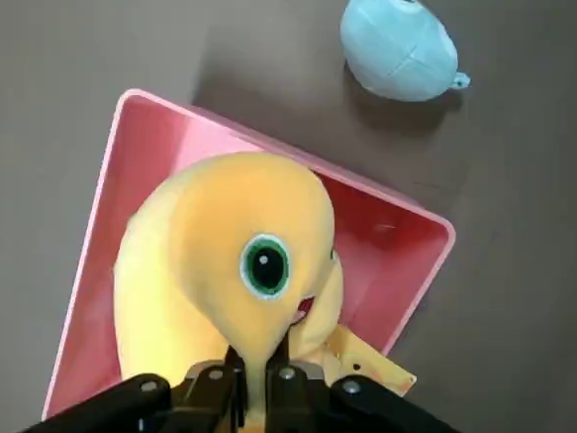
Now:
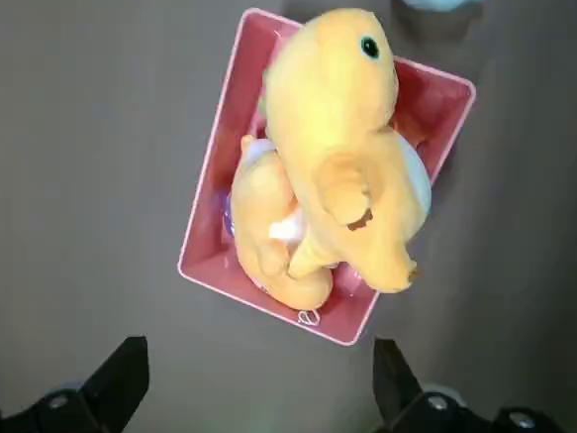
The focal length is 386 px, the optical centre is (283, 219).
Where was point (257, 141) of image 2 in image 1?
hidden
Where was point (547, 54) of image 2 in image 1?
[543, 161]
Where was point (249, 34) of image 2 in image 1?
[133, 124]
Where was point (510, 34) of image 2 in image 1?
[497, 133]
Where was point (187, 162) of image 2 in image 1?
[74, 261]
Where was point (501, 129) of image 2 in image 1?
[482, 249]
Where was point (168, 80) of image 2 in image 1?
[45, 156]
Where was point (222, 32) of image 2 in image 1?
[116, 99]
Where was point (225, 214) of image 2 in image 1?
hidden
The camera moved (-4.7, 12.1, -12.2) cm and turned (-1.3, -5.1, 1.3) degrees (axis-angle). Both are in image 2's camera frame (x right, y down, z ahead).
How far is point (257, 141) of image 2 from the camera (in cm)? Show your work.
Match in image 1: hidden, so can't triangulate
Estimated depth ≈ 46.7 cm
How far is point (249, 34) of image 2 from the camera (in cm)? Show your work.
Match in image 1: (133, 124)
Lens distortion: small
Corrected for the turn = (133, 124) rotated by (1.3, 5.1, -1.3) degrees = (168, 121)
Parallax in y = 121 - 34 = 87 px
Pixels from centre = 121 - 219 = -98 px
Depth = (focal length × move down - pixels from centre × move ahead) / parallax = (386 × 12.1 - (-98) × (-12.2)) / 87 = (4670.6 - 1195.6) / 87 = 3475 / 87 = 39.9 cm
